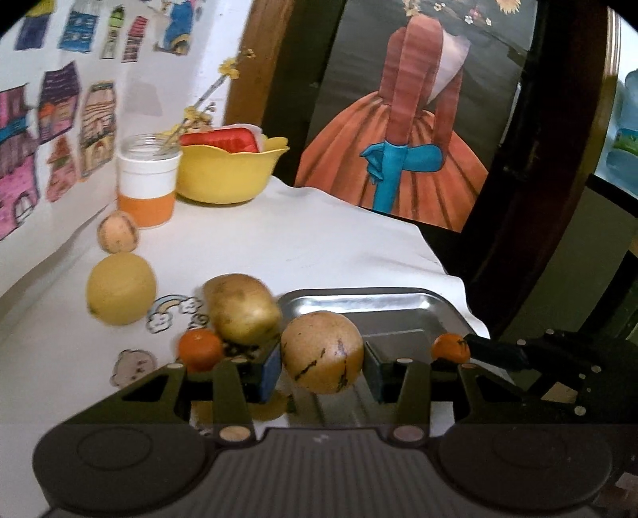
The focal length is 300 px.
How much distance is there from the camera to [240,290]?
0.201 meters

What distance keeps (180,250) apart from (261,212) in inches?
6.54

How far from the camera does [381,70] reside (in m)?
0.631

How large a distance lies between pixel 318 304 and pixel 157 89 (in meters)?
0.379

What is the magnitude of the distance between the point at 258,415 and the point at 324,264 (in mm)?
225

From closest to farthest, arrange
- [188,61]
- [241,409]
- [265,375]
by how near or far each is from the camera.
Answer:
[241,409] < [265,375] < [188,61]

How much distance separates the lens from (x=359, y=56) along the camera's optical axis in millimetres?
605

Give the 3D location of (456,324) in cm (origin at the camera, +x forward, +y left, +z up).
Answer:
(29.7, -14.7, -5.2)

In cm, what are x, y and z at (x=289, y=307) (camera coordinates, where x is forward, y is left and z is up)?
(26.1, 2.8, -2.7)

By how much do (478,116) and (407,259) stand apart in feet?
2.085

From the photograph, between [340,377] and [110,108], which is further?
[110,108]

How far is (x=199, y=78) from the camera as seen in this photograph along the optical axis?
0.438 m

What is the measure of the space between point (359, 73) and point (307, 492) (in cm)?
82.7

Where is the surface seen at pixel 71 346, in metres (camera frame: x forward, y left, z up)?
(0.161, 0.190, -0.053)

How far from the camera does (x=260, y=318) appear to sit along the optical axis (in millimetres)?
202

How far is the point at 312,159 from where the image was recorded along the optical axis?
0.768 meters

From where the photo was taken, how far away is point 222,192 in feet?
1.279

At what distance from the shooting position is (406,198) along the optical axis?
2.809ft

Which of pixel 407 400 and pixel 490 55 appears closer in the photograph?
pixel 407 400

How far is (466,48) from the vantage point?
1.915 feet

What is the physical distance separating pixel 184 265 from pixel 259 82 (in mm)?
398

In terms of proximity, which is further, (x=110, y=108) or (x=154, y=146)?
(x=154, y=146)

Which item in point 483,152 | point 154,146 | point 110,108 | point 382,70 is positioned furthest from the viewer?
point 483,152
